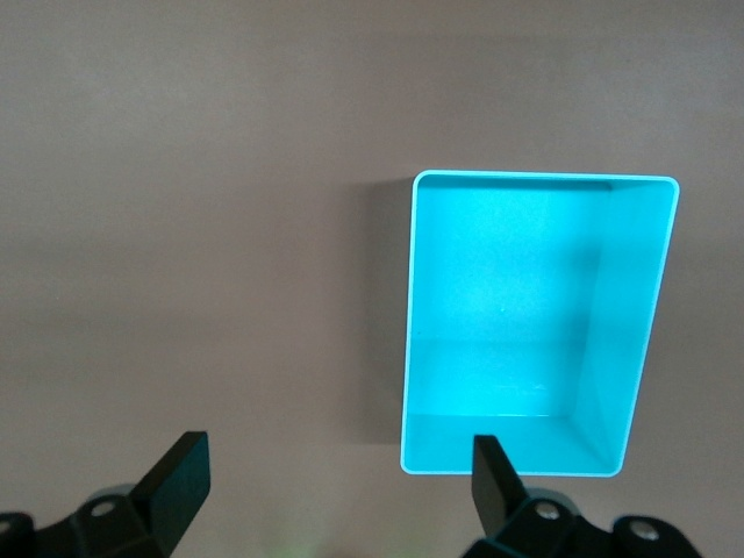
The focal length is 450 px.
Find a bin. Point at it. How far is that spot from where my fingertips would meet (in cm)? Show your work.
Where the fingertips would meet: at (345, 444), depth ≈ 16.4 cm
Bin: at (615, 337), depth ≈ 48.5 cm
Ahead = object depth − fingertip depth = 48.5 − 16.4 = 32.1 cm
Right of the fingertips ≈ 27.2 cm
Down from the fingertips ≈ 0.2 cm
Distance = √(ahead² + right² + down²) = √(32.1² + 27.2² + 0.2²) = 42.1 cm
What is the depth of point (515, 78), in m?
0.47
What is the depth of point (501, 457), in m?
0.13
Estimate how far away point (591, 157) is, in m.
0.49
